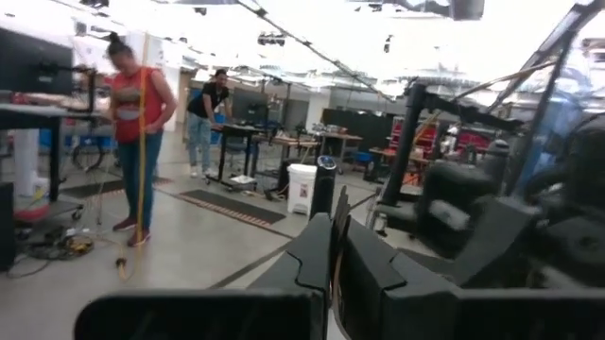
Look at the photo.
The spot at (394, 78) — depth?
It's roughly 5.234 m from the lens.
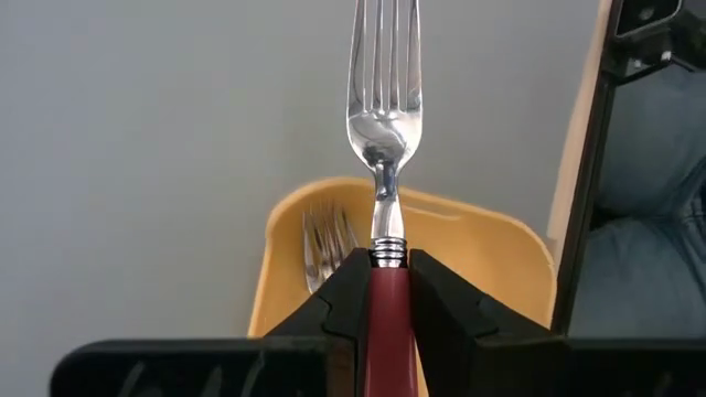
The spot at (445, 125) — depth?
It's roughly 0.248 m from the lens.
